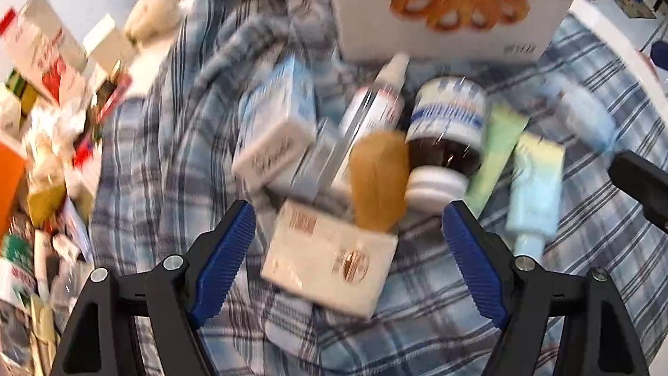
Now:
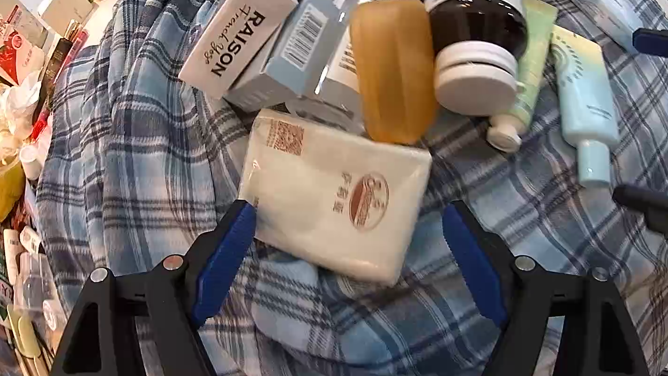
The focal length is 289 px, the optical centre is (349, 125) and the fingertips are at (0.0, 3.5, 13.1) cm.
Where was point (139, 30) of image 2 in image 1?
[188, 105]
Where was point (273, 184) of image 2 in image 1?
[291, 251]
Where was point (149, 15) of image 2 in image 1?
[196, 93]
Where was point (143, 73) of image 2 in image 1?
[194, 145]
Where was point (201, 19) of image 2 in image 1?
[242, 111]
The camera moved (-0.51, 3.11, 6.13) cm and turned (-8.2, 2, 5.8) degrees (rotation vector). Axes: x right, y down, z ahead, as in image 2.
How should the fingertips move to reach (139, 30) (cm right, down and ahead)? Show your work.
In image 1: (188, 105)
Lens distortion: too large to triangulate
Depth ≈ 15.3 cm
Right of the camera ≈ -14.5 cm
Down from the camera ≈ -6.6 cm
From the fingertips = (right, down, depth) − fingertips = (-14.5, -6.6, 15.3) − (0.0, 3.5, 13.1) = (-14.5, -10.1, 2.2) cm
Is that point where the fingertips would close? no
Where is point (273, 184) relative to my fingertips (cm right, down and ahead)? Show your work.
In image 1: (291, 251)
Lens distortion: too large to triangulate
Depth ≈ 10.7 cm
Right of the camera = (x − centre x) × depth ÷ focal length = (273 − 349) × 10.7 ÷ 289 = -2.8 cm
Down from the camera = (y − centre y) × depth ÷ focal length = (184 − 125) × 10.7 ÷ 289 = 2.2 cm
From the fingertips = (right, down, depth) − fingertips = (-2.8, 2.2, 10.7) − (0.0, 3.5, 13.1) = (-2.8, -1.3, -2.4) cm
Is that point where the fingertips would close? maybe
